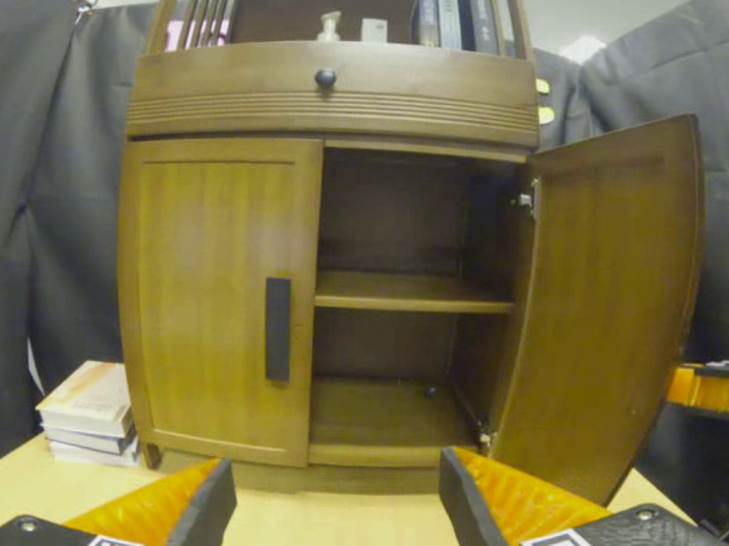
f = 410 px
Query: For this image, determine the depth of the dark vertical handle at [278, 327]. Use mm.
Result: approximately 421 millimetres
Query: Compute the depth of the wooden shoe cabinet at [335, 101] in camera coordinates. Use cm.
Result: approximately 40.9 centimetres
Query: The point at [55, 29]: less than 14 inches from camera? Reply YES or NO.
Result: NO
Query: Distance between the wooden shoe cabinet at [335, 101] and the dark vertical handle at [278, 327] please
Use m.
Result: approximately 0.293 metres
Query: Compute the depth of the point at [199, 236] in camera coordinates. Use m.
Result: approximately 0.409 metres
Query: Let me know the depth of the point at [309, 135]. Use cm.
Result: approximately 41.6 centimetres
